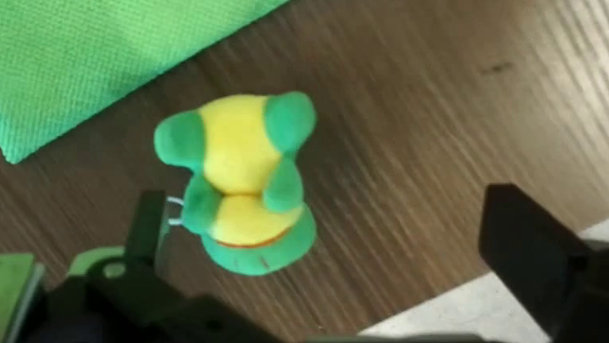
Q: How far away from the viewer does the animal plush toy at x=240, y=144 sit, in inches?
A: 6.7
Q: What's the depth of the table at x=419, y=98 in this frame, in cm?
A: 21.5
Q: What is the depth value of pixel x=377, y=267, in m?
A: 0.235
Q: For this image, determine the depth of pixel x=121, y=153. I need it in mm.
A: 227
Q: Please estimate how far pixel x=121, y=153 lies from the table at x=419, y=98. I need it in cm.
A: 11.7
